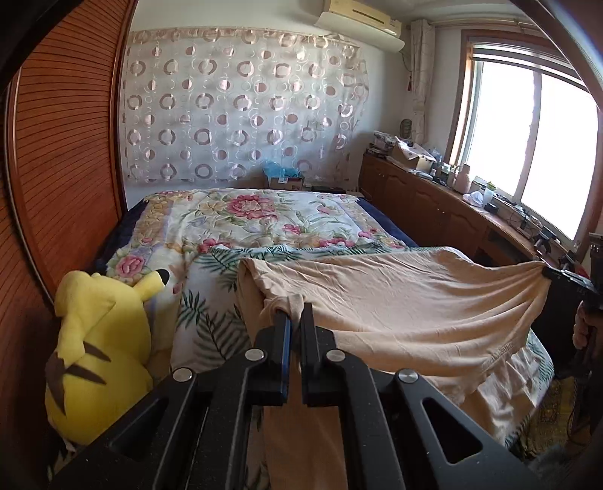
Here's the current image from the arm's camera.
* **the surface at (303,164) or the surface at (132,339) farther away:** the surface at (303,164)
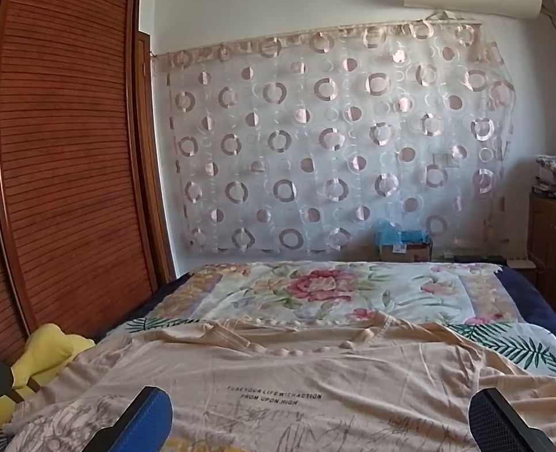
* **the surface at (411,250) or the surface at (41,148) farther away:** the surface at (411,250)
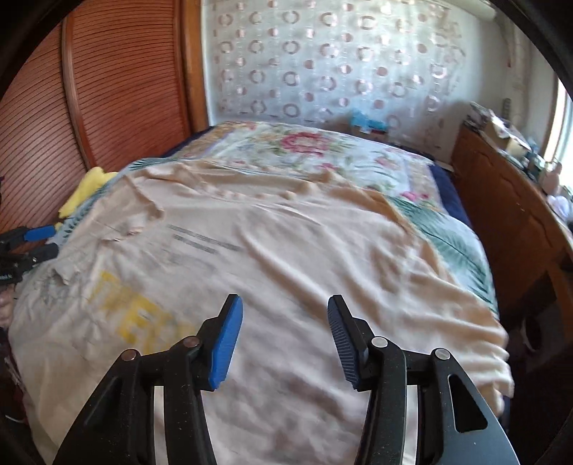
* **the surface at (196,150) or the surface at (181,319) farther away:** the surface at (196,150)
